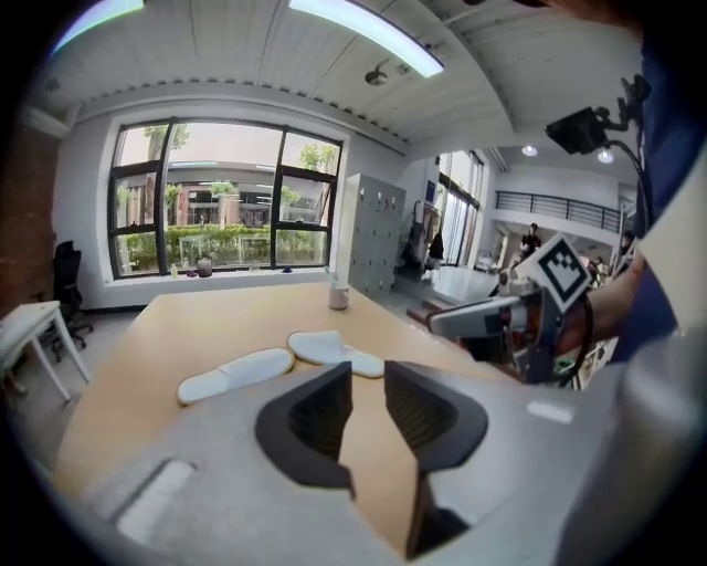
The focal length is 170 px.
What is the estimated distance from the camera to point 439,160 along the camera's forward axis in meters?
3.086

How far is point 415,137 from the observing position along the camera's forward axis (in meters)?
2.211

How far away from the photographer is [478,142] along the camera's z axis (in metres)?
1.557

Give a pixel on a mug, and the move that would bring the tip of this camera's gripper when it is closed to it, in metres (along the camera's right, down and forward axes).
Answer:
[339,295], offset (-0.086, 0.011, 0.529)

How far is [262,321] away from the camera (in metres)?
0.507

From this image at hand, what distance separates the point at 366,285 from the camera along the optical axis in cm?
251.4

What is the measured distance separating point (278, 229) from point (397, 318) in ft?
7.538

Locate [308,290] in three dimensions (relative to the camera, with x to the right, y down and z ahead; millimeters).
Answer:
(-257, 56, 815)

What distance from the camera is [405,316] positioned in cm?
216.3

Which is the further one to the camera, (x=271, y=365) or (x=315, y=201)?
(x=315, y=201)

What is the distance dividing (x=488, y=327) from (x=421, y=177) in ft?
12.151

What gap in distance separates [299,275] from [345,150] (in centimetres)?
202.8

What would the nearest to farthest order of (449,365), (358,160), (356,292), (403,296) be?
(449,365), (356,292), (358,160), (403,296)

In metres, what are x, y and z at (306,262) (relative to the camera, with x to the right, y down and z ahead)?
(-0.900, -0.280, 2.730)

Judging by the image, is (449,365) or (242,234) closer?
(449,365)

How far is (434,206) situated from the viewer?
3.378 m

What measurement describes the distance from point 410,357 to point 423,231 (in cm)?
295.1

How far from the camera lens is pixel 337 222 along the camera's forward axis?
8.203ft
